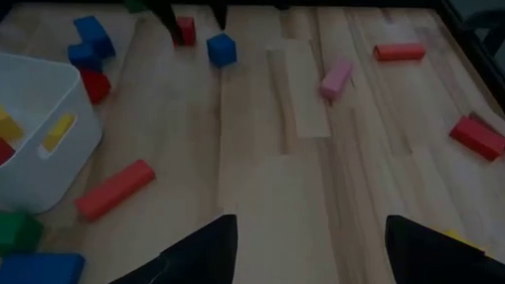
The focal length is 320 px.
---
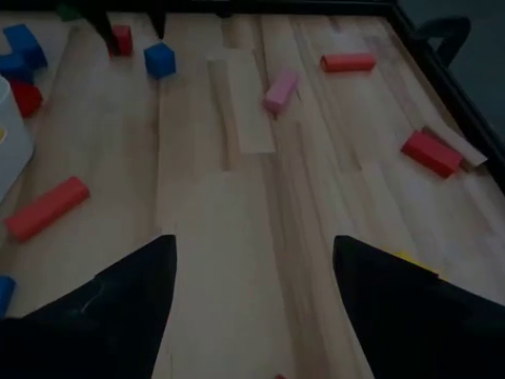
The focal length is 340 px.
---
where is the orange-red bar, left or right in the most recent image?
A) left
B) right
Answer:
B
